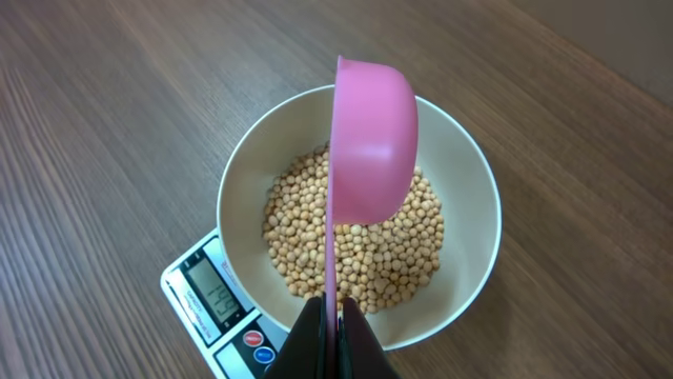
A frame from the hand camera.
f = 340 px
What distance separates pixel <62, 315> from the camera? -> Approximately 27.8 cm
Depth reading at pixel <562, 104>? -> Approximately 34.8 cm
In the actual world, pixel <384, 116> is how far from pixel <483, 112>? -> Approximately 28.5 cm
62 cm — is pixel <607, 318> closer than that to the camera? (Y/N) -> Y
Please determine how far apart pixel <607, 318> and pixel <62, 315> are. -> Approximately 44.2 cm
how much deeper in the frame is pixel <483, 112> than pixel <327, 324> -> Approximately 26.5 cm
If I'm looking through this camera, how far away is pixel <575, 123>? -> Approximately 33.9 cm
